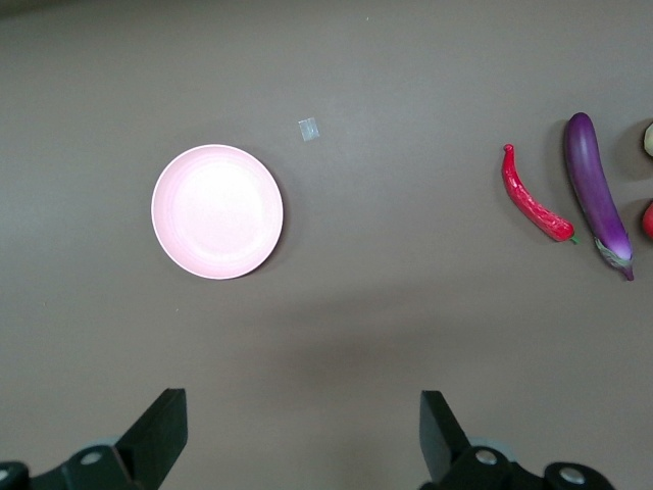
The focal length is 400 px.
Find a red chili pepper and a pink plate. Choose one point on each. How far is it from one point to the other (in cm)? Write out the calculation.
Red chili pepper: pixel (556, 227), depth ≈ 55.5 cm
Pink plate: pixel (216, 199), depth ≈ 59.7 cm
Gap in the image plane ≈ 49.3 cm
Depth gap = 59.7 − 55.5 = 4.2 cm
Total distance = √(gap in the image plane² + depth gap²) = √(49.3² + 4.2²) = 49.5 cm
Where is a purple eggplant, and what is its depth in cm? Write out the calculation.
Location: (582, 145)
Opposite edges: (571, 118), (618, 269)
Size in pixels = √((618 − 571)² + (269 − 118)²) = 158 px
Actual size ≈ 22.4 cm
Distance from the camera = focal length × actual size ÷ size in pixels = 400 × 22.4 ÷ 158 = 56.7 cm
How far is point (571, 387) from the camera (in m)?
0.603
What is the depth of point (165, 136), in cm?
59.5
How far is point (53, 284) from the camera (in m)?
0.634
